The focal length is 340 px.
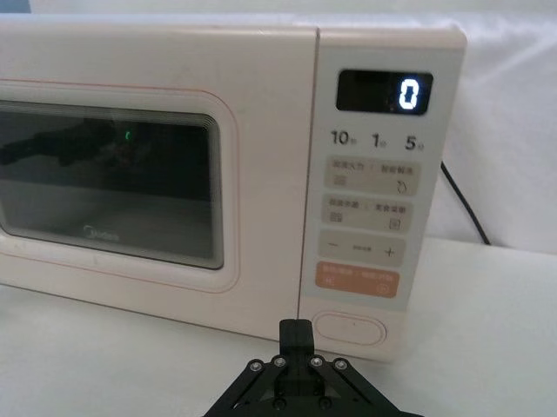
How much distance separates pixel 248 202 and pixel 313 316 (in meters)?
0.10

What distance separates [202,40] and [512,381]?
1.143ft

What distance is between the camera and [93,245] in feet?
1.00

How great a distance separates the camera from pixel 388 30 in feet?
0.62

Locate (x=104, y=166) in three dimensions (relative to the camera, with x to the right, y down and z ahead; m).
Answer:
(-0.139, -0.038, 0.269)

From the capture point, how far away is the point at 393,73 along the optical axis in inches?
7.60

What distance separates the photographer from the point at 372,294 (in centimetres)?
25.2

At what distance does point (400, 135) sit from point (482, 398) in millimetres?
218

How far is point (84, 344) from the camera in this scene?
0.30 m

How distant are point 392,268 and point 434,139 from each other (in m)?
0.09

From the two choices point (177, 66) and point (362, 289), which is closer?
point (177, 66)

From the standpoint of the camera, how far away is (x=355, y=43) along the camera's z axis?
19.1cm

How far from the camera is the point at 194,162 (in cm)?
24.9

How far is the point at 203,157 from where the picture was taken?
9.68 inches

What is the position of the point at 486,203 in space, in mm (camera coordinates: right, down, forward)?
(290, -15, 481)

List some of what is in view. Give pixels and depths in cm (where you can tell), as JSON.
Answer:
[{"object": "orange key", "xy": [361, 280], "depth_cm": 24.9}, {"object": "wide cream oval button", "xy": [350, 330], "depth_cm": 26.8}, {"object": "black power cord", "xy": [466, 204]}]

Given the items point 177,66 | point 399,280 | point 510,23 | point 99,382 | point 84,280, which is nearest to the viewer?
point 177,66
